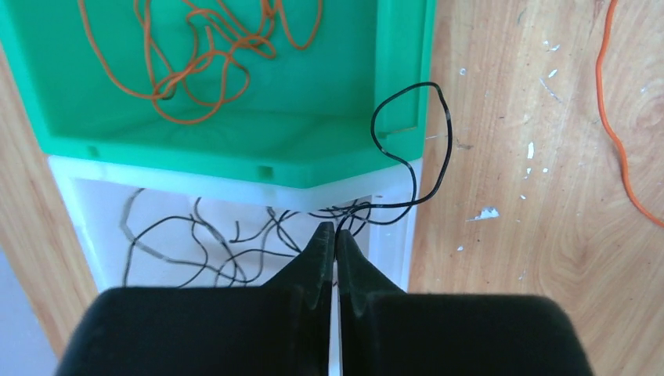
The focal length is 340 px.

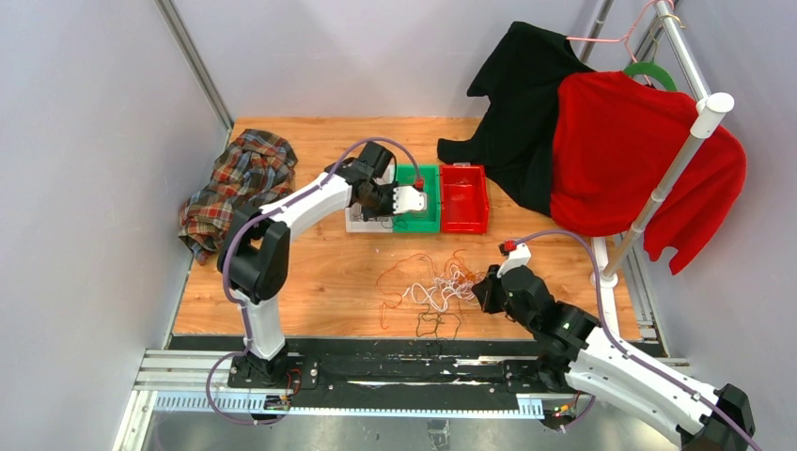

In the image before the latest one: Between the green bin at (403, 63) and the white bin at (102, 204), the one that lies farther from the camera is the white bin.
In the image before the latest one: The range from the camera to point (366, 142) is fifteen centimetres.
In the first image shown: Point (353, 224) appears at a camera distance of twenty-one centimetres.
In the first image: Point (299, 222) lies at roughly twenty-three centimetres from the camera.
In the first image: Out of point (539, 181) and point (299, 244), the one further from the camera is point (299, 244).
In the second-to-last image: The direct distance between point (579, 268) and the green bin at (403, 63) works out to sixteen centimetres.
